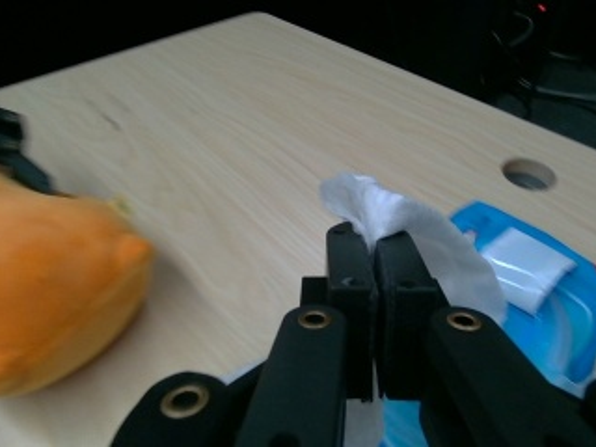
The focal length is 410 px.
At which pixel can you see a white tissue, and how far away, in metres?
(427,235), 0.103 metres

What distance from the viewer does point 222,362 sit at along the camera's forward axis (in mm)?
258

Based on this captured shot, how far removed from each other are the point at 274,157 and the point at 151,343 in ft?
0.70

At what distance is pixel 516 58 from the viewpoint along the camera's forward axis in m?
1.63

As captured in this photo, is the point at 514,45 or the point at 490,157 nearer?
the point at 490,157

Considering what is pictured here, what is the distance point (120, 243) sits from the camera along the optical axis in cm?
23.2

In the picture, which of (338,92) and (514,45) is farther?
(514,45)

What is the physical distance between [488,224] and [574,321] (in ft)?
0.23

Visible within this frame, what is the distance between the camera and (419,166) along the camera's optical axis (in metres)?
0.38

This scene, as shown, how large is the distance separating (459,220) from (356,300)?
188mm

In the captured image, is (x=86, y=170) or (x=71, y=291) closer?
(x=71, y=291)

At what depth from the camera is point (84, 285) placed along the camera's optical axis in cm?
21.7

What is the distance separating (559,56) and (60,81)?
225.0cm

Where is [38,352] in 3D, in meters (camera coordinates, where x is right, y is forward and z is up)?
(-0.129, 0.210, -0.065)

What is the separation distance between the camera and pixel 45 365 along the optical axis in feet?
0.71

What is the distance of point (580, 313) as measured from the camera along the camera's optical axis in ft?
0.60

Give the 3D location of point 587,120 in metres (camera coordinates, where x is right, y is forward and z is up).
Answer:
(1.242, 1.647, 0.444)

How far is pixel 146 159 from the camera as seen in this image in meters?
0.42
